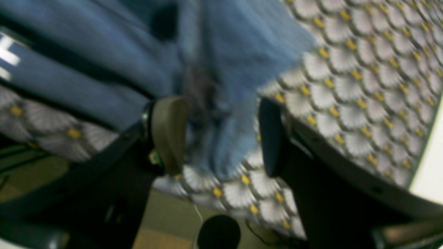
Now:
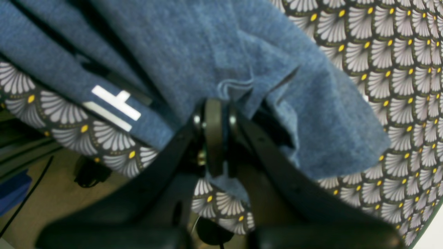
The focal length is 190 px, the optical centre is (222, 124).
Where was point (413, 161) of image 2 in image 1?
[367, 80]
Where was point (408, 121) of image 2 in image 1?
[347, 36]
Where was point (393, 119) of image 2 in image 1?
[329, 36]
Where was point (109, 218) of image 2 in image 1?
on the gripper
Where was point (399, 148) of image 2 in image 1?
[346, 68]
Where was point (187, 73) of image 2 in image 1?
out of view
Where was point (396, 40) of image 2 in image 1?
out of view
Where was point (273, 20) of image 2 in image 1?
out of view
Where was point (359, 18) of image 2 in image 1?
out of view
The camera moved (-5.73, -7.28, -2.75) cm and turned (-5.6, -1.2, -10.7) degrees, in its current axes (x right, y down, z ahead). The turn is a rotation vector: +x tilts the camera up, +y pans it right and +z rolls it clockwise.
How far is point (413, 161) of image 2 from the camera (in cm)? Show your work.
Same point in image 1: (367, 80)
Lens distortion: small
Corrected for the turn = (367, 80) rotated by (5.6, 1.2, 10.7) degrees = (384, 89)
Shift in y = 89 - 161 = -72 px
Pixels from centre = 89 - 124 = -35 px
Depth = (focal length · move down - pixels from centre · move ahead) / shift = (190 · (-7.28) - (-35) · (-2.75)) / (-72) = (-1383.2 - 96.25) / (-72) = -1479.45 / (-72) = 20.5 cm
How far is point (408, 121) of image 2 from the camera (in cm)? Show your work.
Same point in image 1: (347, 36)
Lens distortion: small
Corrected for the turn = (347, 36) rotated by (5.6, 1.2, 10.7) degrees = (376, 38)
Shift in y = 38 - 121 = -83 px
Pixels from centre = 38 - 124 = -86 px
Depth = (focal length · move down - pixels from centre · move ahead) / shift = (190 · (-7.28) - (-86) · (-2.75)) / (-83) = (-1383.2 - 236.5) / (-83) = -1619.7 / (-83) = 19.5 cm
